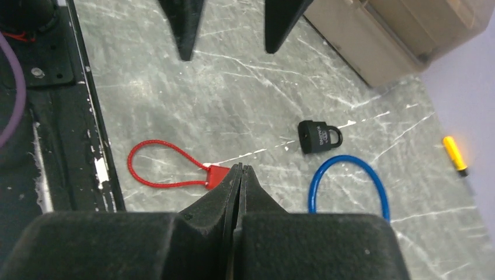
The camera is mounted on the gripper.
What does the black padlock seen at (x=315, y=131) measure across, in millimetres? Around 51 mm, I'd say.
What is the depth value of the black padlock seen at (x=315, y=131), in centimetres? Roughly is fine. The depth is 43 cm.
